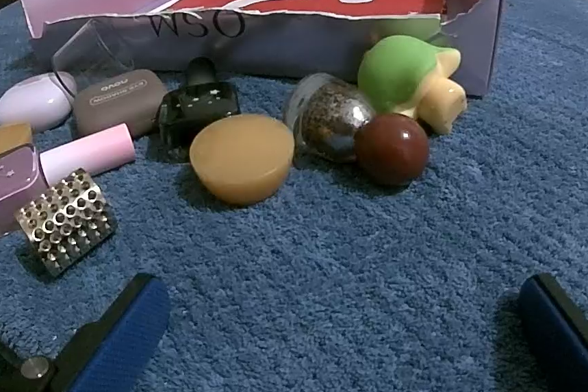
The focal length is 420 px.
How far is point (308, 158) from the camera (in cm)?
16.8
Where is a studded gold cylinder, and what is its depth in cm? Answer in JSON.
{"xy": [70, 221], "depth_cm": 11.3}
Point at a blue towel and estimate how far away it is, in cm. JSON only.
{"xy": [343, 378], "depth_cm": 9.5}
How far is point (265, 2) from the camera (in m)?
0.356
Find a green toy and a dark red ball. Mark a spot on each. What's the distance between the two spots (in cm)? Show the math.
Green toy: at (404, 75), depth ≈ 16.8 cm
Dark red ball: at (389, 146), depth ≈ 14.4 cm
Gap across the image ≈ 3.1 cm
Depth gap = 16.8 − 14.4 = 2.4 cm
Total distance = √(gap across the image² + depth gap²) = √(3.1² + 2.4²) = 3.9 cm
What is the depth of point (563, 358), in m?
0.080
